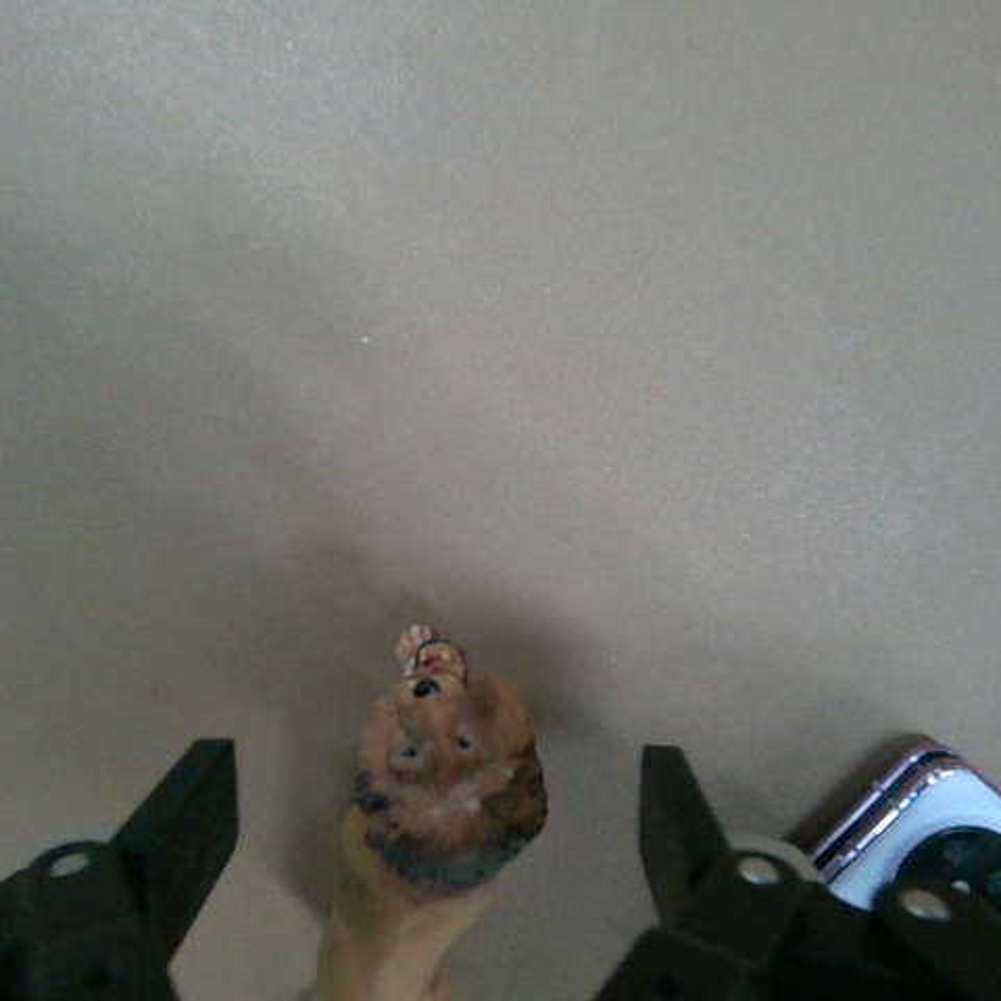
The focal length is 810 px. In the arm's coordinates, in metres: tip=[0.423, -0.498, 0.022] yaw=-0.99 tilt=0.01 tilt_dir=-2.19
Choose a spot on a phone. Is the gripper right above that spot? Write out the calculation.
Phone: pixel (922, 818)
Spot straight below the gripper: (439, 815)
Gap right in the image ~ 0.109 m
Gap up in the image ~ -0.013 m
Image right, in the arm's axes = (cos(yaw), sin(yaw)) = (cos(-0.99), sin(-0.99)) = (0.549, -0.836)
Image up, in the arm's axes = (-sin(yaw), cos(yaw)) = (0.836, 0.549)
Move = gap right * image right + gap up * image up = 0.109 * (0.549, -0.836) + (-0.013) * (0.836, 0.549) = (0.049, -0.098) m
Goal = tip + move = (0.423, -0.498) + (0.049, -0.098) = (0.472, -0.596) m
Distance to move = sqrt(0.049**2 + (-0.098)**2) = 0.110 m
Lined up (within 0.02 m)? 0.110 >= 0.02, so no
